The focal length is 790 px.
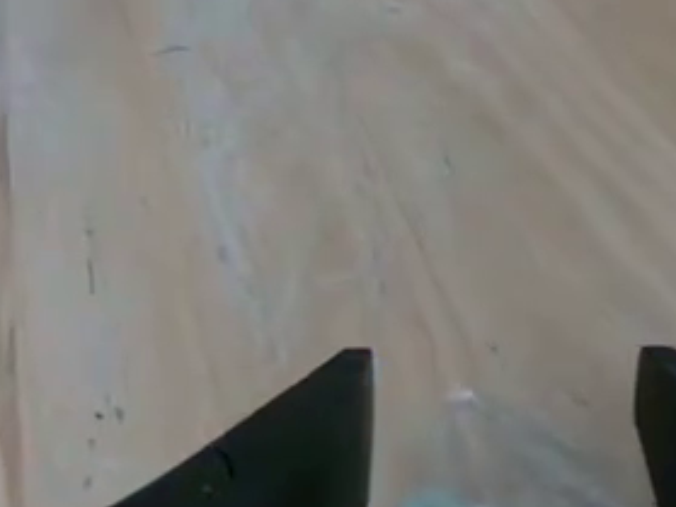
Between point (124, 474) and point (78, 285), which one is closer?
point (124, 474)

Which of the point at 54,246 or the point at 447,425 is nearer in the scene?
the point at 447,425

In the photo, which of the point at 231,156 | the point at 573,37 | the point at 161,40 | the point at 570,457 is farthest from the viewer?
the point at 161,40

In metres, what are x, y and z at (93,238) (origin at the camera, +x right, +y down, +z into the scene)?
(-0.045, -0.003, 0.151)

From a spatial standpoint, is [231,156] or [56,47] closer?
[231,156]

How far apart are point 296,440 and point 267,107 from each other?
3.19 inches

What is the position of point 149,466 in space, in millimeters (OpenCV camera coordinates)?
(-28, 32, 123)

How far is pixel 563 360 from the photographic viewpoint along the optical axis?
0.318 feet

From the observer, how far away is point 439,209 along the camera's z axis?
115mm

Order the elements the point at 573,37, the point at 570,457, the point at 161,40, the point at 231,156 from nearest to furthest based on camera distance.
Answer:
the point at 570,457, the point at 573,37, the point at 231,156, the point at 161,40

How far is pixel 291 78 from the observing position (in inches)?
5.65

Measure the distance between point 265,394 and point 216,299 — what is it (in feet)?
0.07

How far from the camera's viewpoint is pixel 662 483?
3.57 inches

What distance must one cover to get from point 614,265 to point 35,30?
0.501 ft

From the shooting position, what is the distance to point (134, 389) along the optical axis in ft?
0.43

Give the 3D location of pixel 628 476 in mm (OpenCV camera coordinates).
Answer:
(35, 27, 90)

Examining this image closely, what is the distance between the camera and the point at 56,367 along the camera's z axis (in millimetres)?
141

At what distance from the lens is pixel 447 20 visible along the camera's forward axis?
0.13 metres

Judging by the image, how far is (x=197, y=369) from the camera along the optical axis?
125 mm

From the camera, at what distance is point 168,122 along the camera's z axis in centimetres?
15.5

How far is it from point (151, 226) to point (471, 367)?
0.07 m

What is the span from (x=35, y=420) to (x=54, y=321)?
0.02 m

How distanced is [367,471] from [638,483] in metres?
0.03
